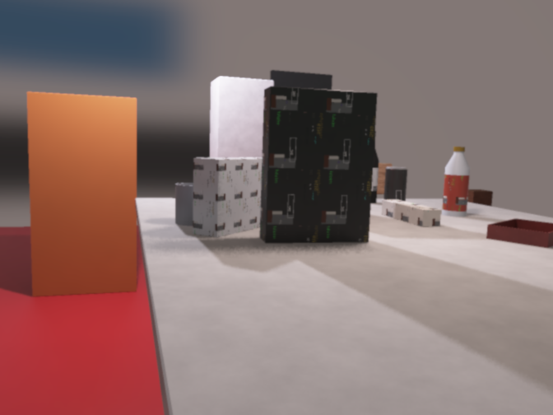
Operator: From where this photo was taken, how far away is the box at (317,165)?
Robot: The distance between the camera and the box at (317,165) comes out to 0.92 meters.
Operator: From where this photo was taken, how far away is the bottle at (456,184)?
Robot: The distance between the camera and the bottle at (456,184) comes out to 1.36 meters.
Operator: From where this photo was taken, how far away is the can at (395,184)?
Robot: The distance between the camera and the can at (395,184) comes out to 1.52 meters.
